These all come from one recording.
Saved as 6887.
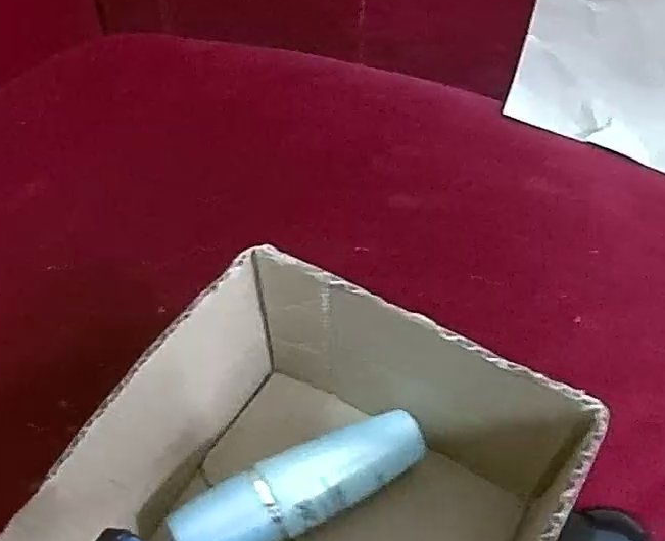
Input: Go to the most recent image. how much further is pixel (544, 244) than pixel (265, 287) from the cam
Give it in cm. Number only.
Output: 8.3
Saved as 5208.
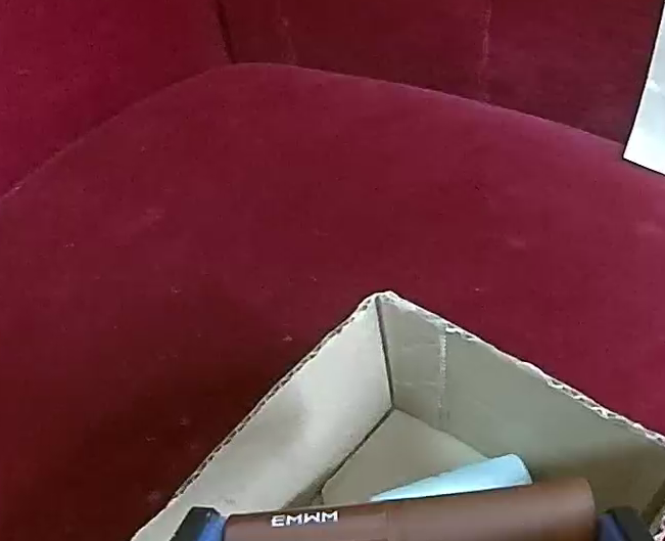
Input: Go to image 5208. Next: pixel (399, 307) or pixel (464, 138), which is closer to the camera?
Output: pixel (399, 307)
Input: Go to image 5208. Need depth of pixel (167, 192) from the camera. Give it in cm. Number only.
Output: 40.1
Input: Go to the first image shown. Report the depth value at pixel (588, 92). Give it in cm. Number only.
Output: 34.6
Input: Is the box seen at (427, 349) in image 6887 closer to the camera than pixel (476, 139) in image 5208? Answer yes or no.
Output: Yes.
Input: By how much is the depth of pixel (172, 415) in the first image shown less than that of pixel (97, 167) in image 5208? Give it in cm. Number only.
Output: 25.5
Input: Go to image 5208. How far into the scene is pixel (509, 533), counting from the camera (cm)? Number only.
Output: 10.6
